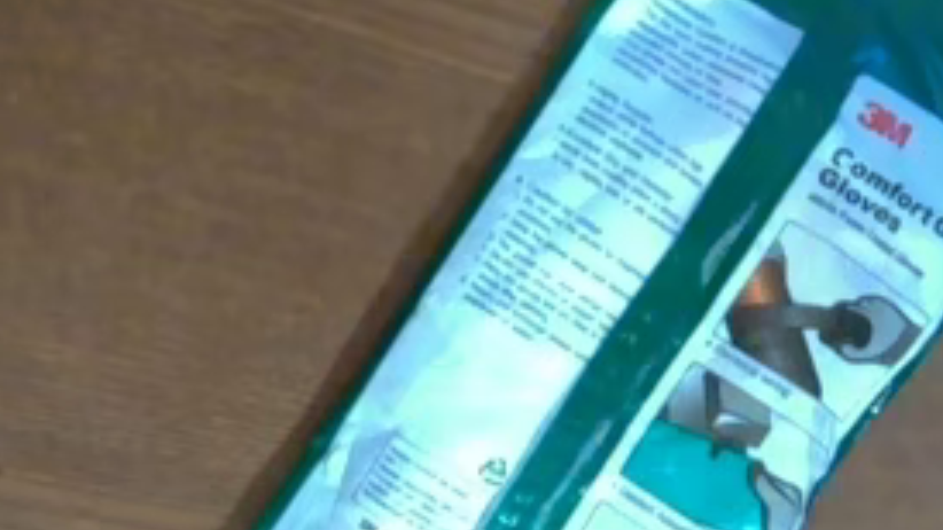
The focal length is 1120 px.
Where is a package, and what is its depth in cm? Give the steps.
Position in the image: (820, 108)
Endpoints: (449, 250), (814, 497)
Size in the image = √((814 - 449)² + (497 - 250)²) = 441 px
Physical size ≈ 12.5 cm
Depth = focal length · physical size / size in the image = 1120 · 12.5 / 441 = 31.7 cm
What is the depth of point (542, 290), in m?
0.321
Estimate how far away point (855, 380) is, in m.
0.317
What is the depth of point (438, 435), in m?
0.321
